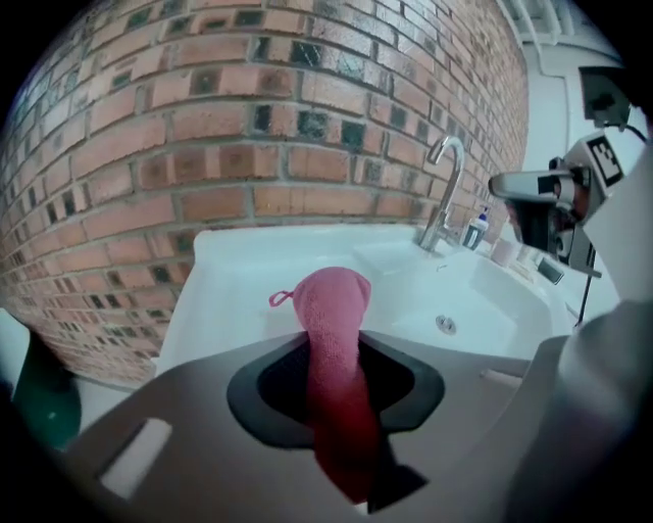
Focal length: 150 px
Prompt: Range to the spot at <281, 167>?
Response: roughly 21.7 cm

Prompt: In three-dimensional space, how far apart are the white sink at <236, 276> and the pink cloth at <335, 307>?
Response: roughly 19.8 cm

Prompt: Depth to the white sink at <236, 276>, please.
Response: roughly 22.5 cm

